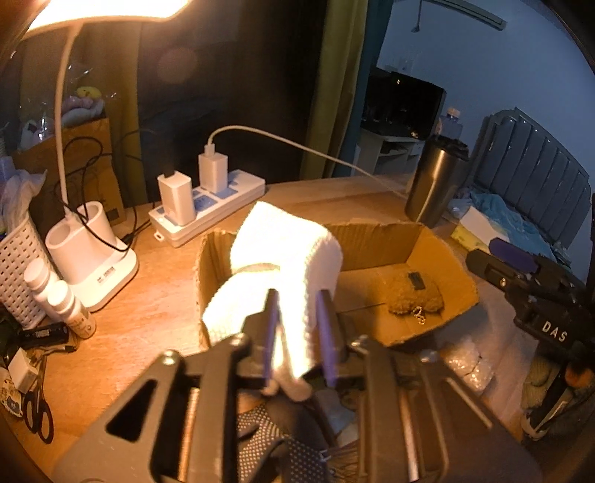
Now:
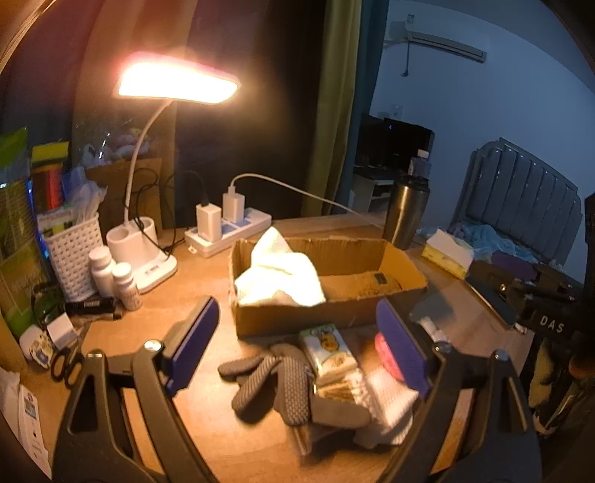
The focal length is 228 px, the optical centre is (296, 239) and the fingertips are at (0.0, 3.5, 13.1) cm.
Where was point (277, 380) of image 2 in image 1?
[279, 470]
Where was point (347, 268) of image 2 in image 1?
[369, 260]
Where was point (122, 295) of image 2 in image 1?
[68, 324]
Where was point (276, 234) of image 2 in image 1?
[268, 215]
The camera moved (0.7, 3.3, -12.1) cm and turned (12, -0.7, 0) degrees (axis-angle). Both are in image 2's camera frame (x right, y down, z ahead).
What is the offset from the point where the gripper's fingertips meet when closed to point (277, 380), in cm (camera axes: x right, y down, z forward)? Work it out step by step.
In image 1: (279, 470)
Lens distortion: too large to triangulate
Depth by eye ≈ 18.8 cm
Right of the camera ≈ -1.8 cm
Down from the camera ≈ 13.5 cm
Offset = (right, down, depth) - fingertips = (-1.8, 13.5, 18.8) - (0.0, 3.5, 13.1) = (-1.8, 10.0, 5.7) cm
Between the fingers? no
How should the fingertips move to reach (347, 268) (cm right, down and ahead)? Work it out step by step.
In image 1: (369, 260)
Lens distortion: small
Without the rotation = (369, 260) rotated by (-12, 0.7, 0) degrees = (375, 310)
Parallax in y = 310 - 268 = 42 px
Pixels from centre = 310 - 239 = 71 px
Depth = (focal length × move down - pixels from centre × move ahead) / parallax = (228 × 3.3 - 71 × (-12.1)) / 42 = (752.4 - (-859.1)) / 42 = 1611.5 / 42 = 38.4 cm
Right of the camera ≈ 8.9 cm
Down from the camera ≈ 4.9 cm
Offset = (right, down, depth) - fingertips = (8.9, 4.9, 38.4) - (0.0, 3.5, 13.1) = (8.9, 1.4, 25.3) cm
Between the fingers? no
